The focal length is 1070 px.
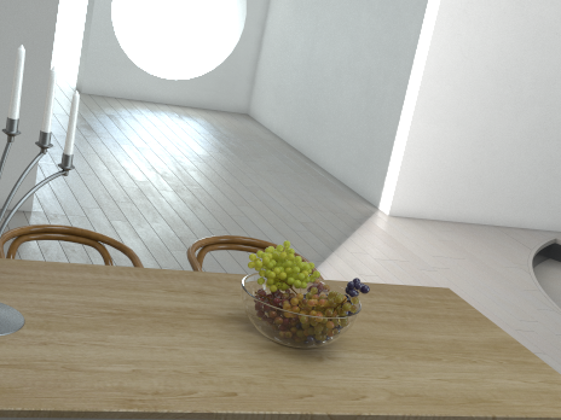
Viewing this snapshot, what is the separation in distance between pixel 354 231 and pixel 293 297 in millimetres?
4428

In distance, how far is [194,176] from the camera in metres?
8.18

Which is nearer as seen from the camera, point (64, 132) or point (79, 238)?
point (79, 238)

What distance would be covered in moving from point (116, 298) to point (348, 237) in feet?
14.1

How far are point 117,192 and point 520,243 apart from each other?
309cm

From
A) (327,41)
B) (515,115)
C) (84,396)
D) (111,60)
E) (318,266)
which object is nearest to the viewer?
(84,396)

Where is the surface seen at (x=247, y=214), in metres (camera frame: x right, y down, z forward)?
(-0.23, 0.03, 7.46)

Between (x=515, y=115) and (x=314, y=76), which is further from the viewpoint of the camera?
(x=314, y=76)

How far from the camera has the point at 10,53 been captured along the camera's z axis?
621 centimetres

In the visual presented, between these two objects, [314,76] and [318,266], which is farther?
[314,76]

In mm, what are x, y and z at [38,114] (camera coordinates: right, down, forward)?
(-1440, -569, 6377)

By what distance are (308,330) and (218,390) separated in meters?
0.36

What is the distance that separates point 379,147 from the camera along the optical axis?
846 cm

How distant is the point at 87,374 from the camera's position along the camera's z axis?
2.69m

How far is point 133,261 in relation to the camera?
3.89 m

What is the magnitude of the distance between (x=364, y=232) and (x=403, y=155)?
0.82 meters

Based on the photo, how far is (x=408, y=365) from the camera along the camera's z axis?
318cm

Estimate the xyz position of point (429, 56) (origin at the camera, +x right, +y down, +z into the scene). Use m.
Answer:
(1.09, -1.12, 7.92)

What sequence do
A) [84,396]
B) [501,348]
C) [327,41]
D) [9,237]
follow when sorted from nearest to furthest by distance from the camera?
[84,396] < [501,348] < [9,237] < [327,41]

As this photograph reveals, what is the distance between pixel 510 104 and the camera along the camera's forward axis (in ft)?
27.2

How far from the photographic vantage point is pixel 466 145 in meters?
8.27

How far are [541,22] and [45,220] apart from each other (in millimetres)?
4058

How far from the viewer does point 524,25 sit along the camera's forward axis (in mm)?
8118
